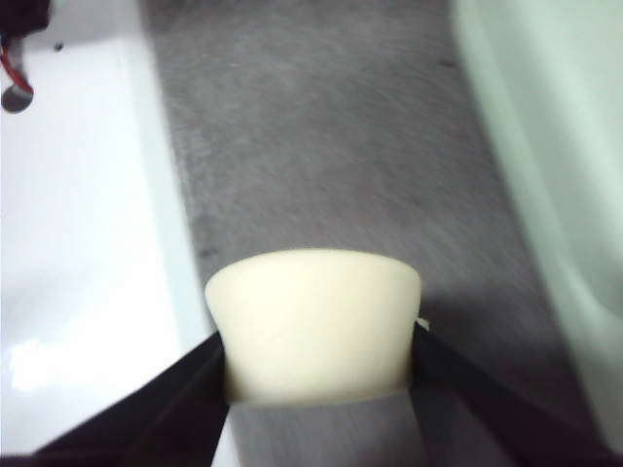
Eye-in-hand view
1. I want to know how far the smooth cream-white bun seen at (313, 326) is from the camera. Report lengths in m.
approx. 0.092 m
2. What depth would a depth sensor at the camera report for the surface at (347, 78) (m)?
approx. 0.233 m
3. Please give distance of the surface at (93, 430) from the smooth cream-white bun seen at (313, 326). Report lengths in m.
approx. 0.043 m
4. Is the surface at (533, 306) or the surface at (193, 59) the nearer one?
the surface at (533, 306)
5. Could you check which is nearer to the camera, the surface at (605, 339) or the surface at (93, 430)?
the surface at (93, 430)
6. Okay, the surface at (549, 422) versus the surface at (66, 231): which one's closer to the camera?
the surface at (549, 422)
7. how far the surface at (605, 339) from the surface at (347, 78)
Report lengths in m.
approx. 0.167 m
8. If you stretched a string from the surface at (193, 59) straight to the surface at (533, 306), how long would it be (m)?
approx. 0.217 m
